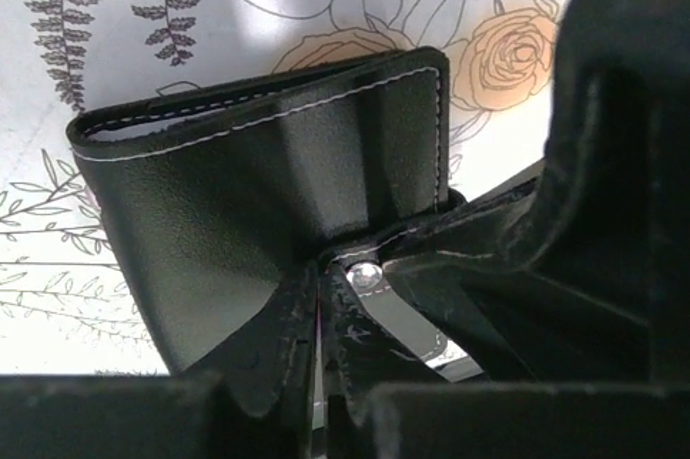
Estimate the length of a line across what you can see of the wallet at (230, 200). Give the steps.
Physical span ≈ 7.6 cm
Endpoints: (114, 249), (447, 111)
Span in pixels = √((447 − 114)² + (249 − 111)²) = 360 px
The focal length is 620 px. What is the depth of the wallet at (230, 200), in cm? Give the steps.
Distance from the camera = focal length × physical span ÷ span in pixels = 620 × 7.6 ÷ 360 = 13.1 cm
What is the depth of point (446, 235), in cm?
12.0
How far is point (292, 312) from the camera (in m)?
0.11
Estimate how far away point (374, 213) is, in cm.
14.3
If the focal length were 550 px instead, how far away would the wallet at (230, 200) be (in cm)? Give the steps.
Distance from the camera = focal length × physical span ÷ span in pixels = 550 × 7.6 ÷ 360 = 11.6 cm
